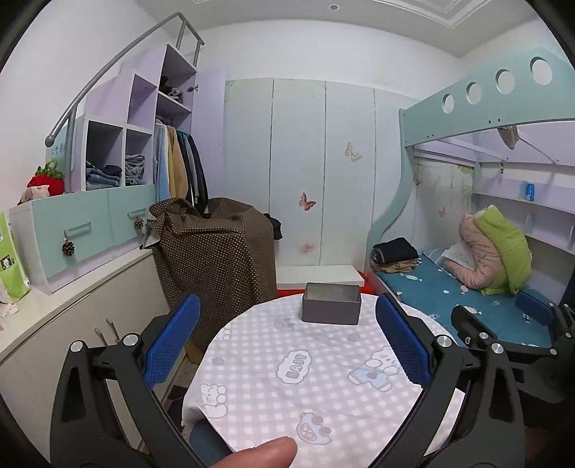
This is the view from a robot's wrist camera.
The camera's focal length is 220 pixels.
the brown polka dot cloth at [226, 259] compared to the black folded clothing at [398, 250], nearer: The brown polka dot cloth
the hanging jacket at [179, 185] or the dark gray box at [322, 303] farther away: The hanging jacket
